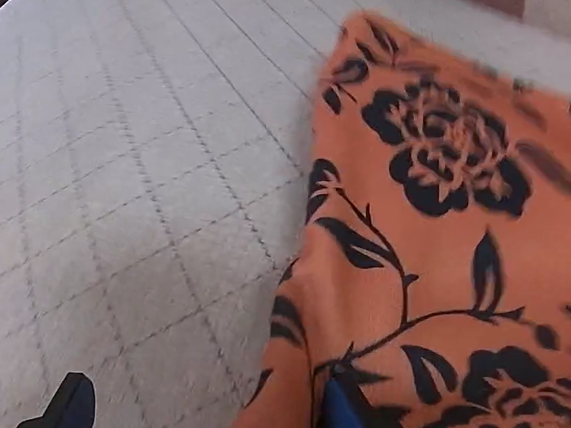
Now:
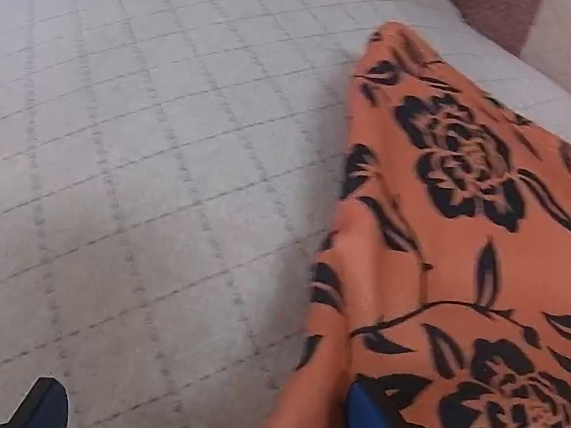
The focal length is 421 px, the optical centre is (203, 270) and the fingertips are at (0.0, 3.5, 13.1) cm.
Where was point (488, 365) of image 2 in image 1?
[486, 381]
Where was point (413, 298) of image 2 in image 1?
[393, 318]
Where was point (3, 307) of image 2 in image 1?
[2, 364]
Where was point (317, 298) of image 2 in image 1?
[276, 333]
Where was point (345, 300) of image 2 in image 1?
[306, 333]
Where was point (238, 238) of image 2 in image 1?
[213, 274]
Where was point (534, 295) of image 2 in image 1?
[548, 286]
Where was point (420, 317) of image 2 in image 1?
[401, 338]
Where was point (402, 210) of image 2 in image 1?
[375, 221]
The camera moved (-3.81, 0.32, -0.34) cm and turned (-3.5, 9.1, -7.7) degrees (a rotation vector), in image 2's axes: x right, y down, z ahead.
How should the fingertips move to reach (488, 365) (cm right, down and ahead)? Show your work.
Same point in image 1: (486, 381)
Lens distortion: too large to triangulate
Depth ~ 13.2 cm
Right of the camera ~ 11.0 cm
Down from the camera ~ 3.7 cm
Offset = (right, down, depth) - fingertips = (11.0, 3.7, 13.2) - (0.0, 3.5, 13.1) = (11.0, 0.2, 0.1) cm
Between the fingers? no
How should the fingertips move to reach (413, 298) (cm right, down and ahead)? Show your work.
Same point in image 1: (393, 318)
Lens distortion: large, but it has little effect on this depth
Without the rotation = (393, 318) rotated by (3.5, -9.1, 7.7) degrees = (311, 309)
Parallax in x = 311 - 413 = -102 px
Pixels from centre = 311 - 203 = 108 px
Depth = (focal length * move right - pixels from centre * move ahead) / parallax = (421 * (-3.81) - 108 * (-0.34)) / (-102) = (-1604.01 - (-36.72)) / (-102) = -1567.29 / (-102) = 15.4 cm
Right of the camera ~ 8.5 cm
Down from the camera ~ 1.1 cm
Offset = (right, down, depth) - fingertips = (8.5, 1.1, 15.4) - (0.0, 3.5, 13.1) = (8.5, -2.4, 2.3) cm
Between the fingers? no
